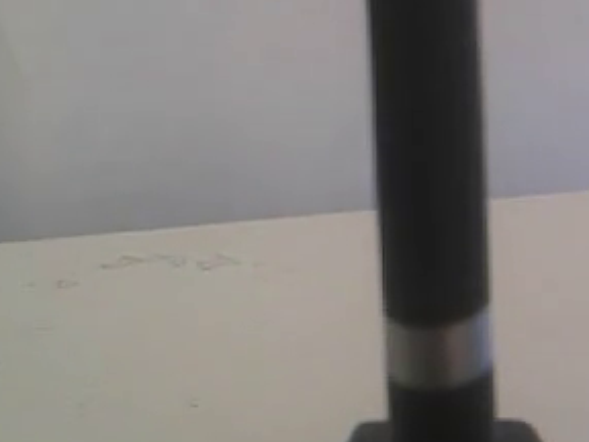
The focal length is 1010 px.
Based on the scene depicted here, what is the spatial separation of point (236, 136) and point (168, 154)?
41 mm

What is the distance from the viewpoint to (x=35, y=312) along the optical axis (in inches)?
19.86

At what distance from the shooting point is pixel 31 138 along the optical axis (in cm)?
59.6

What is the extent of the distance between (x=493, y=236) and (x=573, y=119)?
10.9cm

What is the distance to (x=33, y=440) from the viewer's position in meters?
0.429

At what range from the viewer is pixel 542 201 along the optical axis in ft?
1.667

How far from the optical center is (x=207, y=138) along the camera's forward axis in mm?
584

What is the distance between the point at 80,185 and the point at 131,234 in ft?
0.260

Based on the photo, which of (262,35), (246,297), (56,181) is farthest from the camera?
(56,181)

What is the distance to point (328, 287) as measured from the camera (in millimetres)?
480

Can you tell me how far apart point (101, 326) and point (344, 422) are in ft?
0.460

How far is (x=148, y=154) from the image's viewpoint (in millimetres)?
595

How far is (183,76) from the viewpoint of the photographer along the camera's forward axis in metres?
0.564

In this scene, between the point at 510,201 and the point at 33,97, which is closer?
the point at 510,201

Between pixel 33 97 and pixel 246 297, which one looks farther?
pixel 33 97

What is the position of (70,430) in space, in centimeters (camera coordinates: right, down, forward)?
(-9.1, 8.6, 43.0)

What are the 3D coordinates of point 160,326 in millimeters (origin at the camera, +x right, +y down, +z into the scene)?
(-61, 49, 478)
